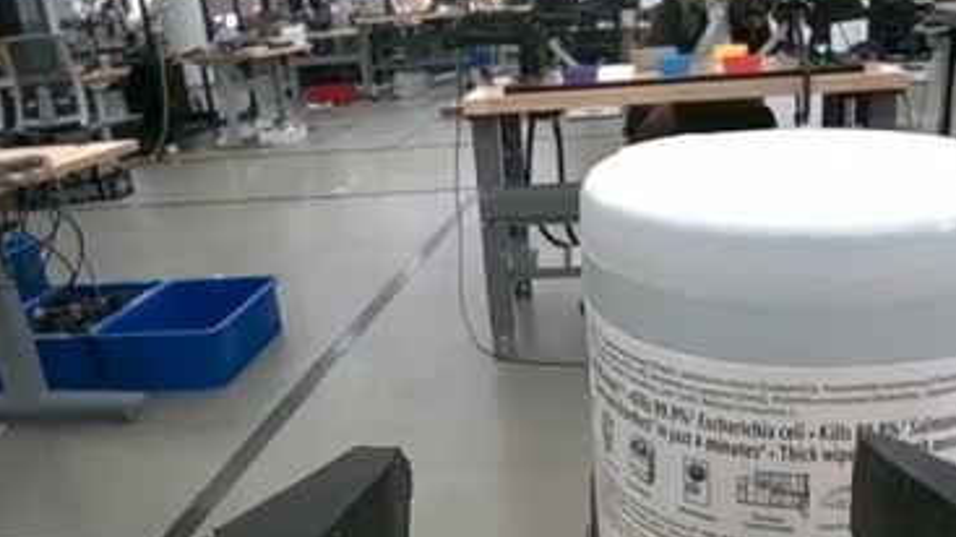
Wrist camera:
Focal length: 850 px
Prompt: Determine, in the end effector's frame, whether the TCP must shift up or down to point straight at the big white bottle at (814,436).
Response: down

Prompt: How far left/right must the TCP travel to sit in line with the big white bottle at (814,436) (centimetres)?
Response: right: 4.4 centimetres

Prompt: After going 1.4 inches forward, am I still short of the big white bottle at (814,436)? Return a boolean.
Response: true

